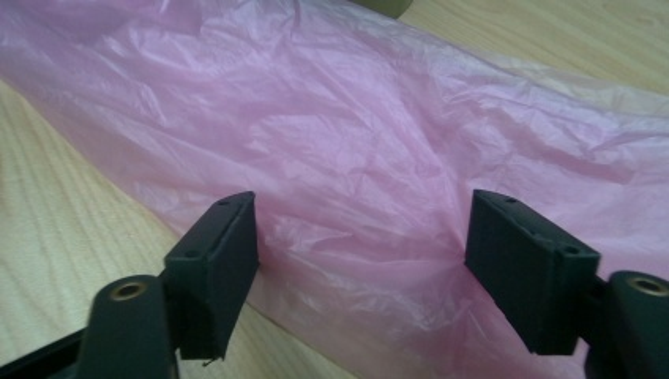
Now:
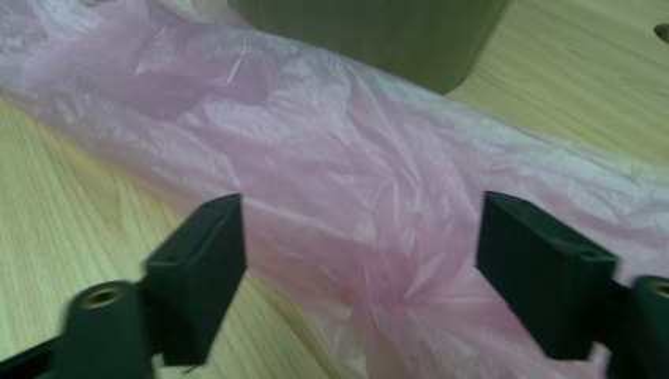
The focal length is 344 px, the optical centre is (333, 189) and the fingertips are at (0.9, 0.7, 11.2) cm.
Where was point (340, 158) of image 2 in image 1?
[284, 99]
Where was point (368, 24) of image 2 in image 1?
out of view
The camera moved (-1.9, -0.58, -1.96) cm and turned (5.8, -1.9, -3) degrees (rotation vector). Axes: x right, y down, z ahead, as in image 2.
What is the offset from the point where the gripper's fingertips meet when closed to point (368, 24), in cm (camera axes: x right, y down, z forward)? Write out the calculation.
In image 1: out of view, so can't triangulate
Estimated depth ≈ 15.9 cm
Right of the camera = (x - centre x) × depth / focal length = (368 - 333) × 15.9 / 344 = 1.6 cm
Down from the camera = (y - centre y) × depth / focal length = (24 - 189) × 15.9 / 344 = -7.6 cm
From the fingertips = (right, down, depth) - fingertips = (1.6, -7.6, 15.9) - (0.9, 0.7, 11.2) = (0.7, -8.3, 4.7) cm
Is that point where the fingertips would close? no
